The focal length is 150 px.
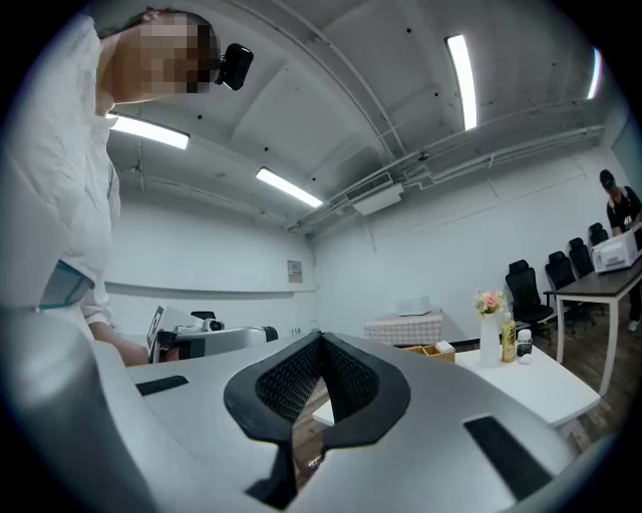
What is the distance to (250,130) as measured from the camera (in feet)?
5.179

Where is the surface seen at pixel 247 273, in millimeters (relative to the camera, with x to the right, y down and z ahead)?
(-1410, 260, 2709)

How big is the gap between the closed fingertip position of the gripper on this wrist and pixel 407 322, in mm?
2028

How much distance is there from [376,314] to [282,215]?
2.828 meters

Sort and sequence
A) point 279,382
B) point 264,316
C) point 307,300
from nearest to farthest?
point 279,382 < point 264,316 < point 307,300

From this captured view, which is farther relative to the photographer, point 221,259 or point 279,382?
point 221,259

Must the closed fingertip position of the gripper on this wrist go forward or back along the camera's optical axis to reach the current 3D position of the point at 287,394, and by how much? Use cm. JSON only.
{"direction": "back", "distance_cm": 2.9}

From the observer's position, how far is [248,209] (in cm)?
280.9

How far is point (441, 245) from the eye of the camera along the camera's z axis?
224.2 centimetres

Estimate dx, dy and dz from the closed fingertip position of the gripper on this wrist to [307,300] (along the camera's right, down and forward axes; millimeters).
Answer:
(-338, 957, 3562)

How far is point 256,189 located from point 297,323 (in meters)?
2.940

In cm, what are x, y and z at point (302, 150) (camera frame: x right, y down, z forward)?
(-29.8, -171.7, 207.9)

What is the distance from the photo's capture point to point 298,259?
3.764m

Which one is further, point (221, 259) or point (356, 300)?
point (356, 300)

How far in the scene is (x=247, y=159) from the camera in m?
1.784

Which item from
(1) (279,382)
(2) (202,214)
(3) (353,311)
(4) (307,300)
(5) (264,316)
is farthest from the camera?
(4) (307,300)

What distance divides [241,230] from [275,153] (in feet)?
5.215

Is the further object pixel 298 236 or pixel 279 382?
pixel 298 236

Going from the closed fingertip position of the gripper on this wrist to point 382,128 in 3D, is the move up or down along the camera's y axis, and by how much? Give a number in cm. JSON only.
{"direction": "up", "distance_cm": 205.2}

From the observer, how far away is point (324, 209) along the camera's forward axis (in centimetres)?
332.2

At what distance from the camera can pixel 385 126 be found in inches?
69.02

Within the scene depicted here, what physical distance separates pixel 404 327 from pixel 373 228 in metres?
2.152

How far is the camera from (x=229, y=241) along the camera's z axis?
2565 mm

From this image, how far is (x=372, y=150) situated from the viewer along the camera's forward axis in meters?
2.194

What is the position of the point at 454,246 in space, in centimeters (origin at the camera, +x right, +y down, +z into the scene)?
(228.3, -21.4, 209.2)

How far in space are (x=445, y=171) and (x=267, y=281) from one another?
3757 millimetres

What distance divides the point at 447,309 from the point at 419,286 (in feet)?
2.060
